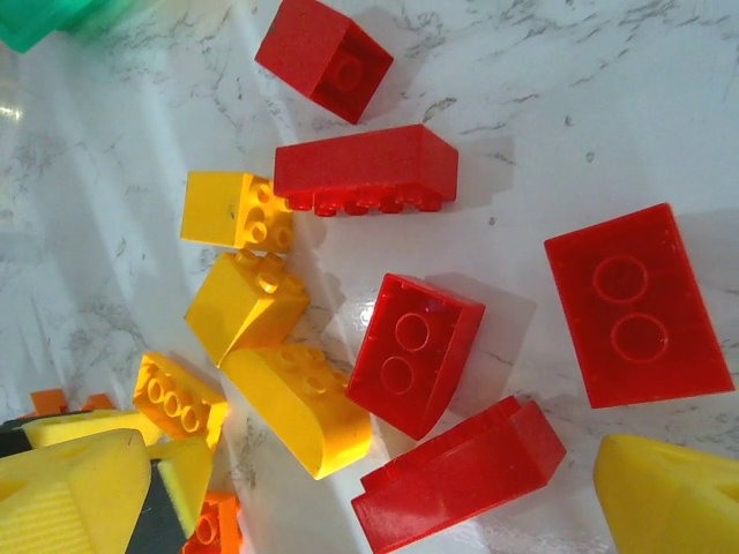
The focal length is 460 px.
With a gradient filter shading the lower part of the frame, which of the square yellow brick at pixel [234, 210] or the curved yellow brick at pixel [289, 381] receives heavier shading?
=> The curved yellow brick.
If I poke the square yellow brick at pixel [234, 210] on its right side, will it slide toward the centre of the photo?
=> No.
